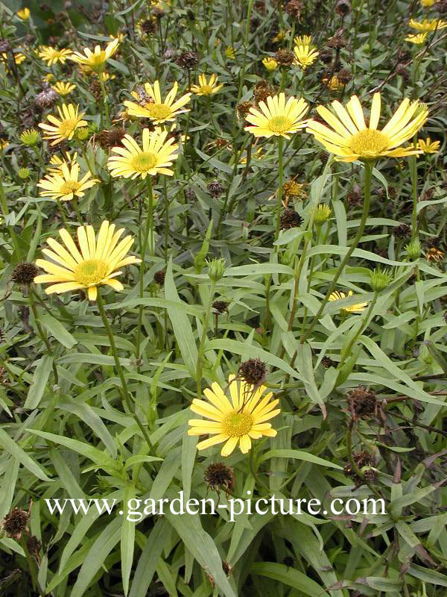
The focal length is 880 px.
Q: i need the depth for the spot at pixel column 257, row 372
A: 38.9 centimeters
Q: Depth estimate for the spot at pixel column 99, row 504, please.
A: 40.6 centimeters
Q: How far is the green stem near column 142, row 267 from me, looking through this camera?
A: 45.3 centimeters
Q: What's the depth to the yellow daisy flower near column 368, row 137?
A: 38.0 centimeters
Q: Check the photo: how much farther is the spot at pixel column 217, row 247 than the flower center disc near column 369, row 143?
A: 17.4 centimeters
